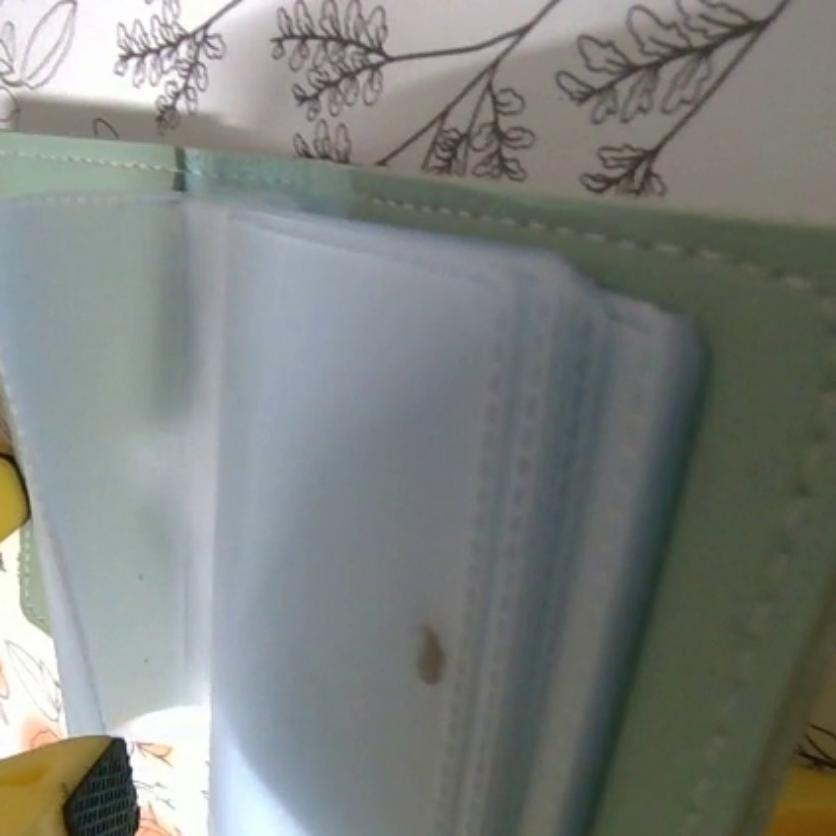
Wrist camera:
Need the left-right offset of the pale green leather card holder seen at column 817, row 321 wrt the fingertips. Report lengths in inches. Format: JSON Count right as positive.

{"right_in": 1.4}

